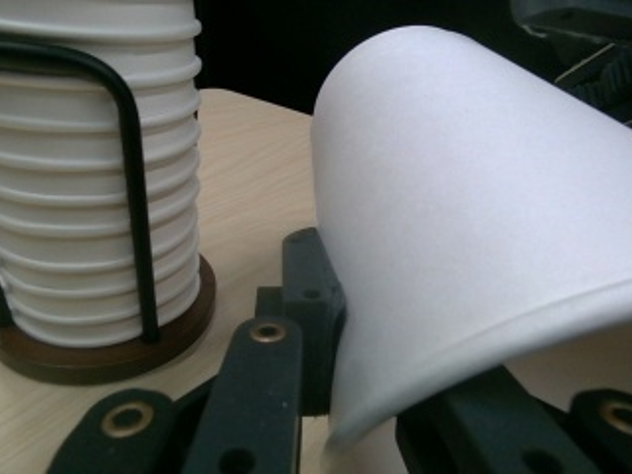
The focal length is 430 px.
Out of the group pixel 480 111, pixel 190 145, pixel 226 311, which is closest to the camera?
pixel 480 111

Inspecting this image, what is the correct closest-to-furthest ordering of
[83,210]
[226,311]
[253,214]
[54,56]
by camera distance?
[54,56], [83,210], [226,311], [253,214]

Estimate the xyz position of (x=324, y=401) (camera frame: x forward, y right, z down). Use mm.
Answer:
(80, 2, 31)

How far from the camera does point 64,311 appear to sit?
162 mm

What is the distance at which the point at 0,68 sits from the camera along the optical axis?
0.12m

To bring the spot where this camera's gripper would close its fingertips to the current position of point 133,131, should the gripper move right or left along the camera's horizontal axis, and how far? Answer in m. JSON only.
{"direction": "left", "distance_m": 0.059}

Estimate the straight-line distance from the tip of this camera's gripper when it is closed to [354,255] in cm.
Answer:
2.7

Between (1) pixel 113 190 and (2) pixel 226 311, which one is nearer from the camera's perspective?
(1) pixel 113 190

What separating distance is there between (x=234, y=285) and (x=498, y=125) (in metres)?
0.19

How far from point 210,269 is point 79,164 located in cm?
10.7

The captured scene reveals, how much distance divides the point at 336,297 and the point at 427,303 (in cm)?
2.2

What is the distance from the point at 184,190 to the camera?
17.3 cm

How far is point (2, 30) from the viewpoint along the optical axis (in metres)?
0.11

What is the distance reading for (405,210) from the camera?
0.263ft

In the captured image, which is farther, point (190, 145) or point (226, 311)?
point (226, 311)

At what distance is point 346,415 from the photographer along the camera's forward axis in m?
0.07

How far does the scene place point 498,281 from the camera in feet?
0.20

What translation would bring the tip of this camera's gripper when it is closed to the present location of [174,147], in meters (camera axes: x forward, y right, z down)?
(0.042, -0.054, -0.041)

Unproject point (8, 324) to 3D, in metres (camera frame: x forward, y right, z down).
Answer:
(0.174, -0.131, 0.038)

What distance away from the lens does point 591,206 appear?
0.06 meters

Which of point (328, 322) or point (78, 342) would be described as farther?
point (78, 342)

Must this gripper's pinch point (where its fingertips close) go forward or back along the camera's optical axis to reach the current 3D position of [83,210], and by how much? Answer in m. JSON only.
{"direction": "forward", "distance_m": 0.029}

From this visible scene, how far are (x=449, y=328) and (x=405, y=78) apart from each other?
0.07 metres

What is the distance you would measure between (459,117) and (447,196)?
0.069ft

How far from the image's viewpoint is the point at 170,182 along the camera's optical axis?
0.523 feet

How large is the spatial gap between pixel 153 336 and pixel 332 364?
123 mm

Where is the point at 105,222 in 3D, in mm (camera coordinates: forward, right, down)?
(147, -75, -5)
